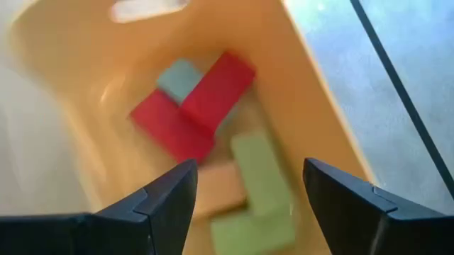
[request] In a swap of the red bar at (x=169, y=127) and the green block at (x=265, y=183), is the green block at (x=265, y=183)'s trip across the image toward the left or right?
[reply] Left
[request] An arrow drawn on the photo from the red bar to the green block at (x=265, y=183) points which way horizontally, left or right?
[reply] Right
